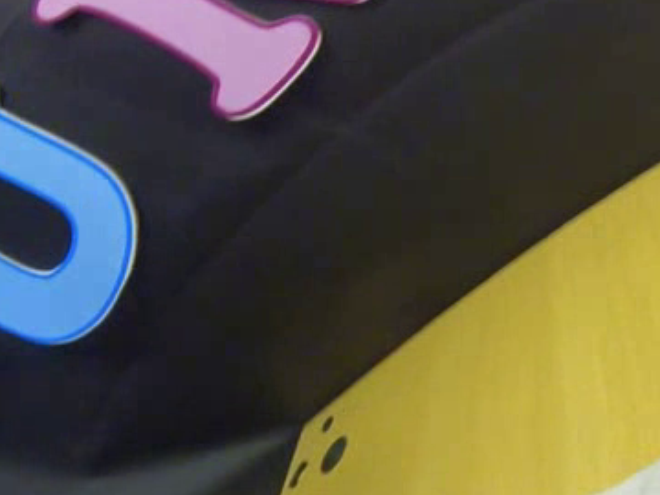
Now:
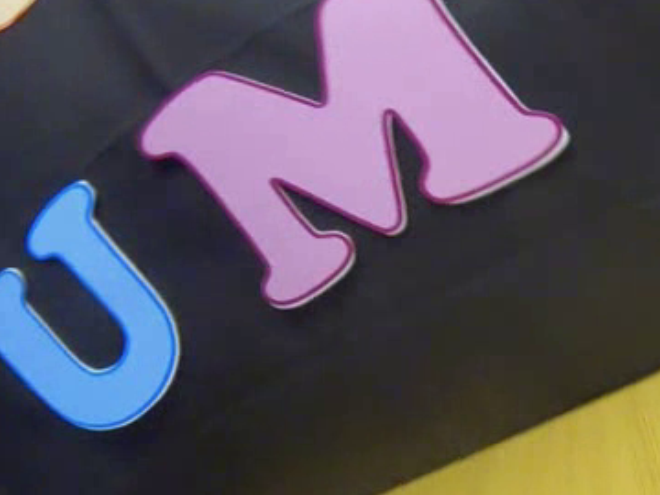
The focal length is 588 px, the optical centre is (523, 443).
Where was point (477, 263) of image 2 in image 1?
[479, 14]
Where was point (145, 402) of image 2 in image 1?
[114, 286]
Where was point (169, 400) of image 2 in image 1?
[139, 273]
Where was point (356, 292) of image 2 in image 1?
[330, 74]
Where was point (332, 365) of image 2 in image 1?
[326, 176]
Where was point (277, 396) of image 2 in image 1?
[269, 234]
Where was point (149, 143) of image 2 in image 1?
[47, 9]
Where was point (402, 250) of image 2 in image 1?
[379, 15]
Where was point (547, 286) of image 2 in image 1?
[574, 29]
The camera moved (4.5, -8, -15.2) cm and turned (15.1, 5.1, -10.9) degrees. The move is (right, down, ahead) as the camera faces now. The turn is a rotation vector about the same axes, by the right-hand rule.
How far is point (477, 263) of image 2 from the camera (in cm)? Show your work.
Same point in image 1: (479, 14)
Lens distortion: too large to triangulate
Depth by eye ≈ 61.0 cm
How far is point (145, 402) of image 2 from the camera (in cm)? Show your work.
Same point in image 1: (114, 286)
Lens distortion: too large to triangulate
Depth by eye ≈ 66.1 cm
